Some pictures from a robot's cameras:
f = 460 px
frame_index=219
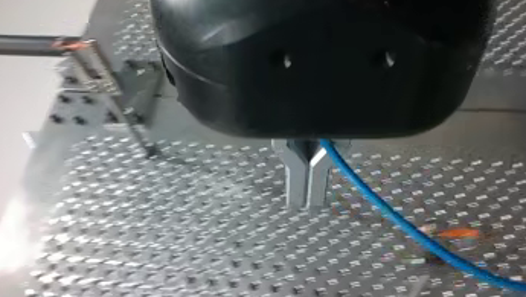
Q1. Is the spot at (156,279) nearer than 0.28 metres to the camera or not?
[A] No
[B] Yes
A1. [A]

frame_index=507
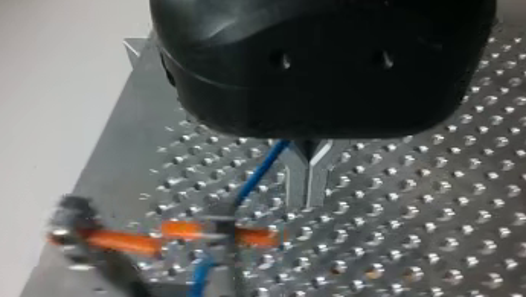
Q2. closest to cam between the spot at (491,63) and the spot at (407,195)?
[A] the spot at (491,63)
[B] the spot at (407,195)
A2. [B]

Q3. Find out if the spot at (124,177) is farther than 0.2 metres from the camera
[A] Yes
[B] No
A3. [A]

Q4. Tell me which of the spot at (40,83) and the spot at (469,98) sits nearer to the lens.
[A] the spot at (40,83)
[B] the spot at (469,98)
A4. [B]

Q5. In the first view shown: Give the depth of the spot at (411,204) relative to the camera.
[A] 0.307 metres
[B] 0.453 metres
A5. [B]

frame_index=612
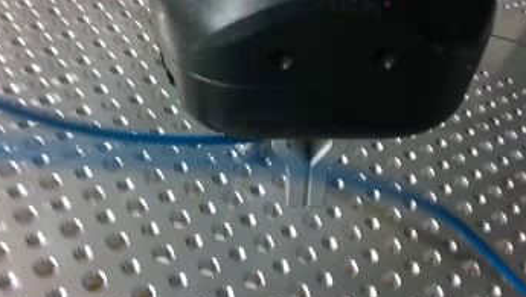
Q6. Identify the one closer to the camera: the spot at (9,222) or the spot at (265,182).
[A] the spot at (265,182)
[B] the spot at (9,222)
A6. [B]

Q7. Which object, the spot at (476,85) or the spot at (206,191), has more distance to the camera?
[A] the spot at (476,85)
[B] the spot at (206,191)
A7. [A]

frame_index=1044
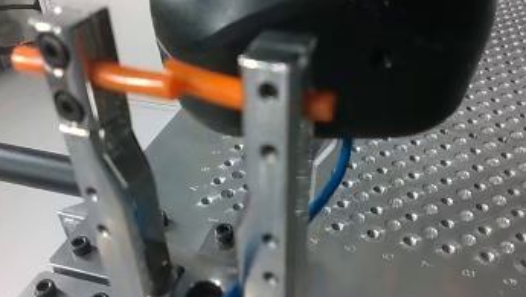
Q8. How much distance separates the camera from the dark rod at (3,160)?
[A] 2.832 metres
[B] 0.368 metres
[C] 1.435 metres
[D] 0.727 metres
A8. [B]

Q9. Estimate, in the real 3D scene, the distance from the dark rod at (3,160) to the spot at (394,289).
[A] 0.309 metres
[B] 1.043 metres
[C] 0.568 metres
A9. [A]

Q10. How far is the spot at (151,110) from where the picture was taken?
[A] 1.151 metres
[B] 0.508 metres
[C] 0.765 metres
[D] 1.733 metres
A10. [D]

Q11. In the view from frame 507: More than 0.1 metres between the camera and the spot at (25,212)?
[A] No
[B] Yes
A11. [B]

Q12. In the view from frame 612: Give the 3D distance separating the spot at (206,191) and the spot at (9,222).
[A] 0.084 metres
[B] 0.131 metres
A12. [A]

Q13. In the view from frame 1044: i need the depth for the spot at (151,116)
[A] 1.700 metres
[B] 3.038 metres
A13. [A]

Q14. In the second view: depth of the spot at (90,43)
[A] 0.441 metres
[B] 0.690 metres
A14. [A]

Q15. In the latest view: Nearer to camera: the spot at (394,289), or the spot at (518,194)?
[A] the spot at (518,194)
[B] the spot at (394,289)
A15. [B]

